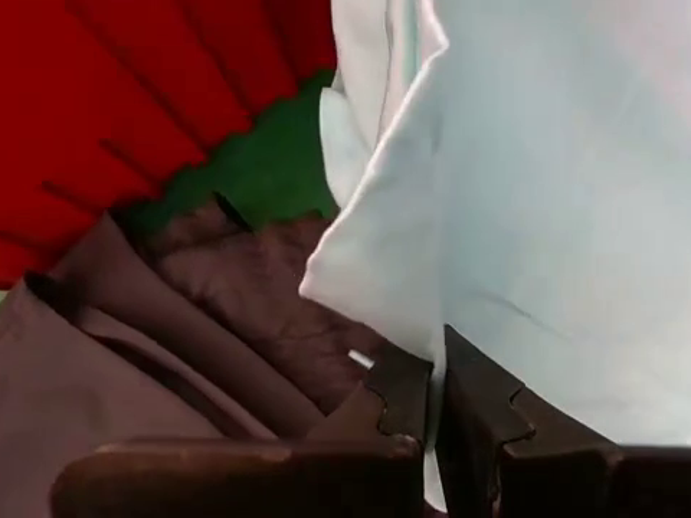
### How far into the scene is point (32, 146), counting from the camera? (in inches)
7.8

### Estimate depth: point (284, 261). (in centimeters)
20.3

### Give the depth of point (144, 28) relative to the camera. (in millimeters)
188

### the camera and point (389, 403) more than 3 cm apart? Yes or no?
Yes.

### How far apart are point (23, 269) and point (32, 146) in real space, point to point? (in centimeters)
8.5

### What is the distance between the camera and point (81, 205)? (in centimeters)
24.3

